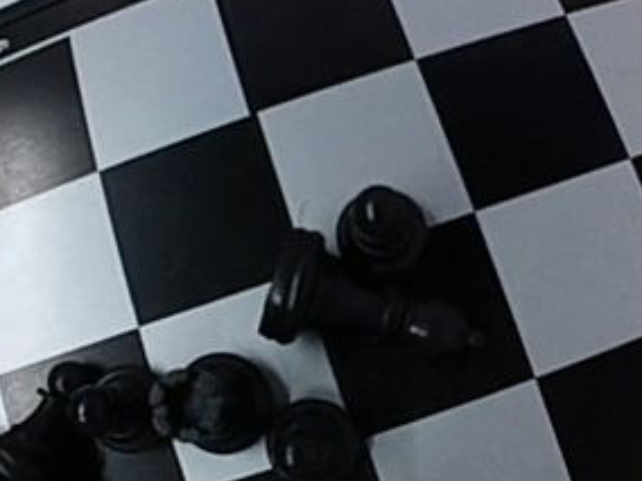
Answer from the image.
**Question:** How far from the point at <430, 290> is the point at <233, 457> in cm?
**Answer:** 4.6 centimetres

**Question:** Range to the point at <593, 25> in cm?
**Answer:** 14.1 centimetres

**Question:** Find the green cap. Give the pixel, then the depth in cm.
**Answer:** not in frame

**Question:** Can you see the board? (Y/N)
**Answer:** Y

